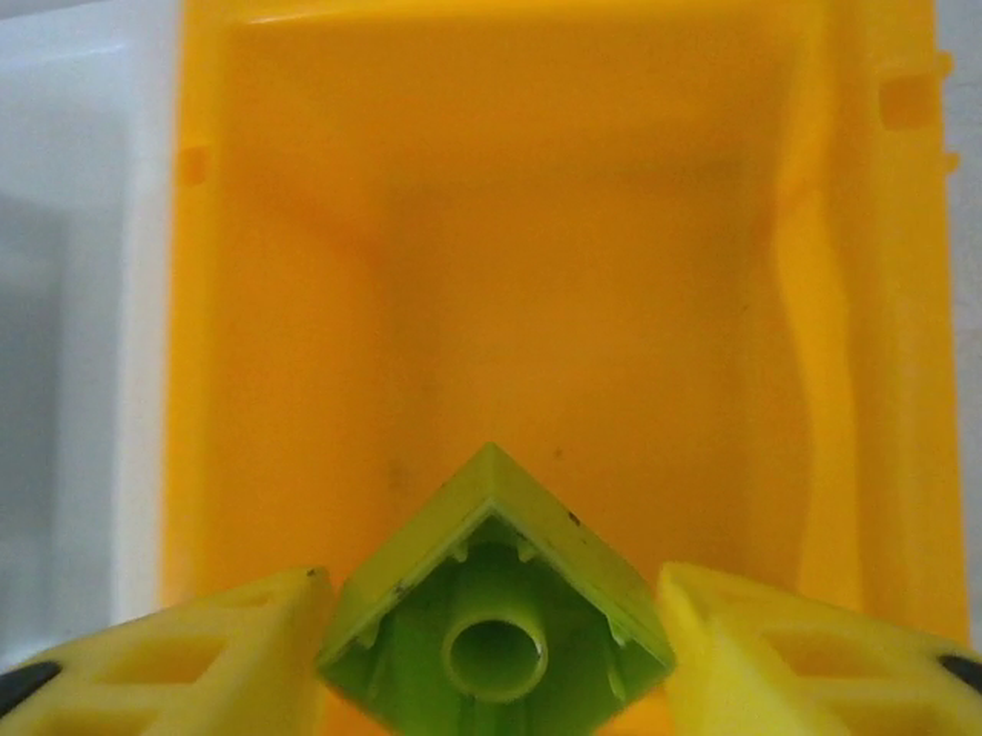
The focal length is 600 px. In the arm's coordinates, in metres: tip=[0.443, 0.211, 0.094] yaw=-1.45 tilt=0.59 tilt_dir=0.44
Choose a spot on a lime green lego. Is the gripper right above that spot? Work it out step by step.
Lime green lego: pixel (494, 606)
Spot straight below the gripper: (493, 597)
Gap right in the image: about 0.003 m
Gap up in the image: about 0.003 m
Image right, in the arm's axes = (cos(yaw), sin(yaw)) = (cos(-1.45), sin(-1.45)) = (0.121, -0.993)
Image up, in the arm's axes = (-sin(yaw), cos(yaw)) = (0.993, 0.121)
Move = gap right * image right + gap up * image up = 0.003 * (0.121, -0.993) + 0.003 * (0.993, 0.121) = (0.003, -0.003) m
New position = tip + move = (0.443, 0.211) + (0.003, -0.003) = (0.446, 0.208) m
Length of the move = sqrt(0.003^2 + (-0.003)^2) = 0.004 m
Lined up (within 0.02 m)? 0.004 < 0.02, so yes
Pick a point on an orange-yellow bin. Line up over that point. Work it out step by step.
Orange-yellow bin: pixel (522, 292)
Spot straight below the gripper: (493, 597)
Gap right in the image: about -0.005 m (measured in the arm's xy plane; from this camera angle, the point appears right of the landing spot)
Gap up in the image: about 0.065 m
Image right, in the arm's axes = (cos(yaw), sin(yaw)) = (cos(-1.45), sin(-1.45)) = (0.121, -0.993)
Image up, in the arm's axes = (-sin(yaw), cos(yaw)) = (0.993, 0.121)
Move = gap right * image right + gap up * image up = -0.005 * (0.121, -0.993) + 0.065 * (0.993, 0.121) = (0.064, 0.013) m
New position = tip + move = (0.443, 0.211) + (0.064, 0.013) = (0.507, 0.224) m
Length of the move = sqrt(0.064^2 + 0.013^2) = 0.065 m
Lined up already (within 0.02 m)? 0.065 >= 0.02, so no
